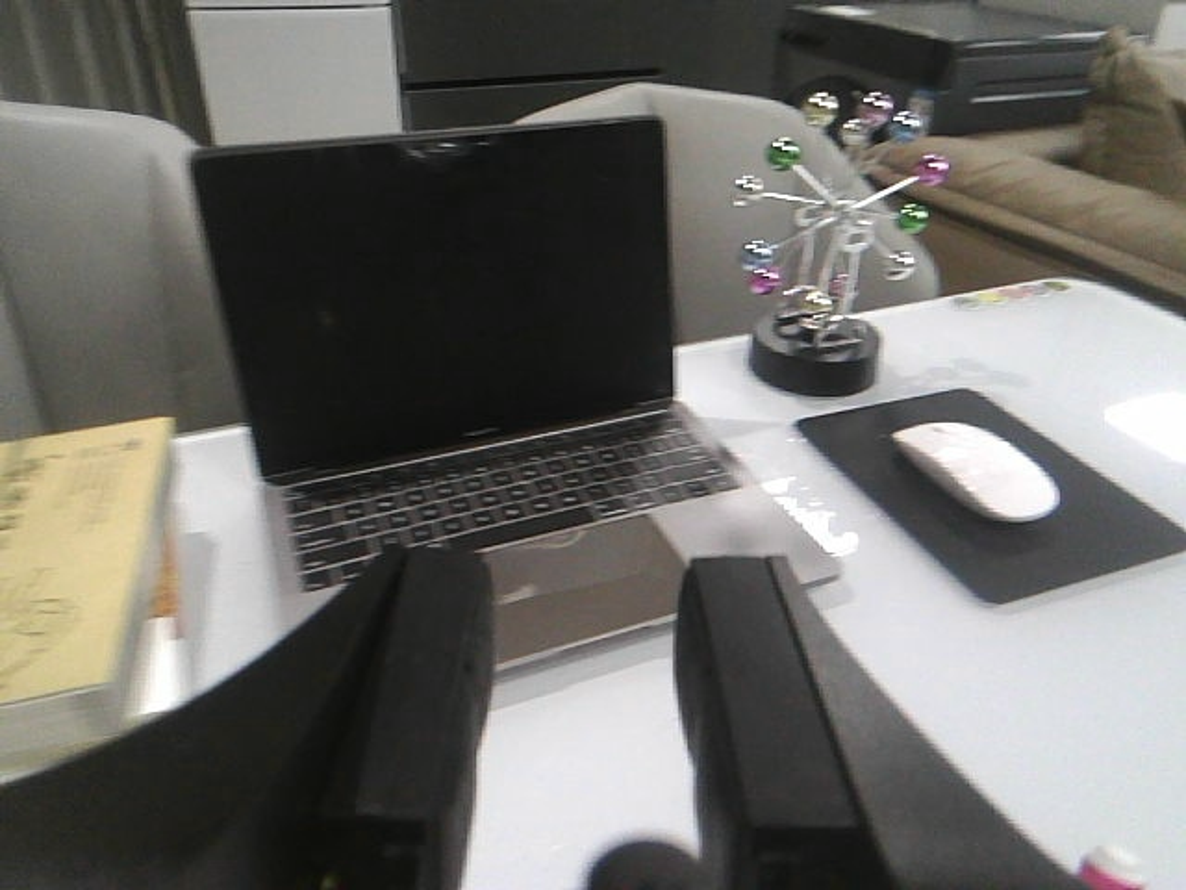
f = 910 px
Operator: The white mouse — how long is it? Use centimeters.
Robot: I'd put the white mouse at 10.1 centimetres.
Operator: What's the z-distance of the laptop from the camera? Use centimeters.
Robot: Looks like 59.5 centimetres.
